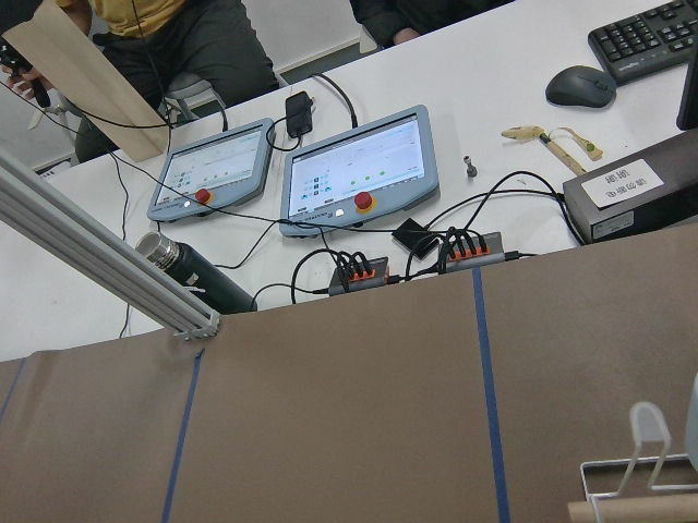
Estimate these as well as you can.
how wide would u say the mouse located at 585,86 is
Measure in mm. Best guess: 65 millimetres.
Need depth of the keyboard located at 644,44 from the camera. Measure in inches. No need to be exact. Approximately 32 inches.
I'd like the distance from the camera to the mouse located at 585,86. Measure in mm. Roughly 795 millimetres.
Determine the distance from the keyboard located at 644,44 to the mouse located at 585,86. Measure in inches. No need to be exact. roughly 5 inches
